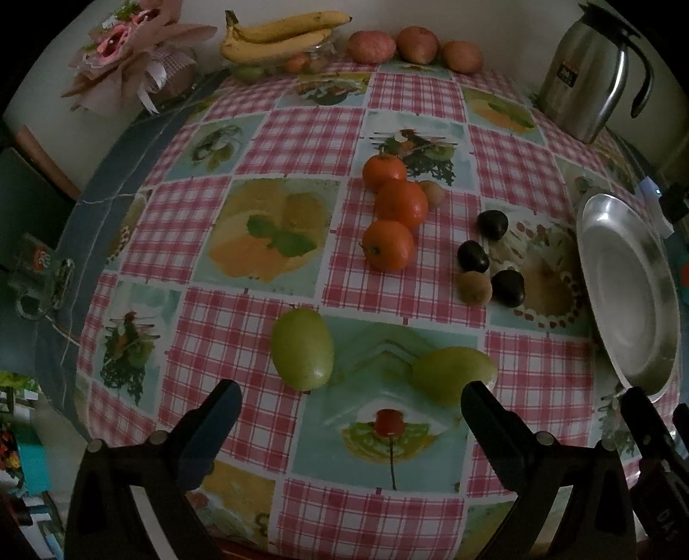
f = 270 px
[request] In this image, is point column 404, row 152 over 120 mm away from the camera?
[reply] yes
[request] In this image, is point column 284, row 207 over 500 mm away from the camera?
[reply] no
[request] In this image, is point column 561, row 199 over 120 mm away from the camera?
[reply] yes
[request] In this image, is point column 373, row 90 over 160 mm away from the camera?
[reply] yes
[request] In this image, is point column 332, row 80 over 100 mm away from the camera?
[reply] yes
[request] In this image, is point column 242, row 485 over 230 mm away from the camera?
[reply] no
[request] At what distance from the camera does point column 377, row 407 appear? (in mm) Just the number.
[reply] 166
